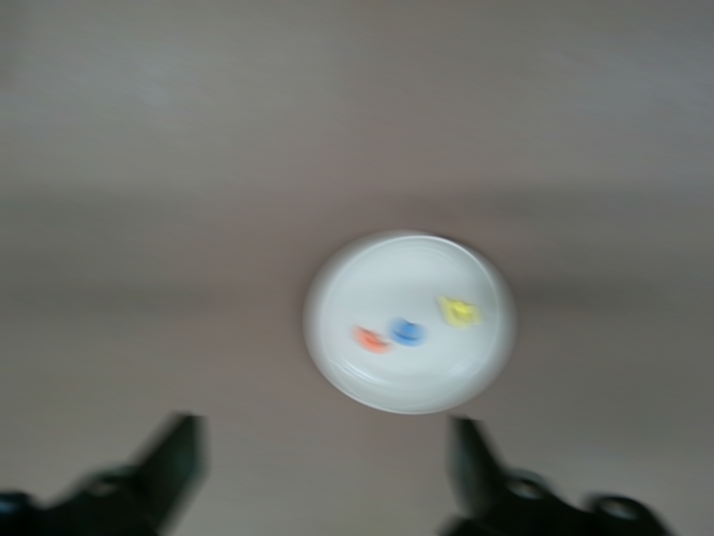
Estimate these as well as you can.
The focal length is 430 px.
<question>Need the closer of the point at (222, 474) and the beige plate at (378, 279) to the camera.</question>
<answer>the beige plate at (378, 279)</answer>
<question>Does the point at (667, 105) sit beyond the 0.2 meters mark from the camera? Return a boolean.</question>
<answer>true</answer>
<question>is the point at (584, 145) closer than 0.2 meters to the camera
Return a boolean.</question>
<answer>false</answer>
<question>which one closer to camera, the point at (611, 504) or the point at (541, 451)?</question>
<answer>the point at (611, 504)</answer>
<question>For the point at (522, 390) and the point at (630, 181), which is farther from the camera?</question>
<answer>the point at (522, 390)</answer>
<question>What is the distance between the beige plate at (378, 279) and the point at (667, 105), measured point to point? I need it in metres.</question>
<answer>0.309 meters</answer>
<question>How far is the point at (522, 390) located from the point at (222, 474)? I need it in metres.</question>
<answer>0.377 meters</answer>
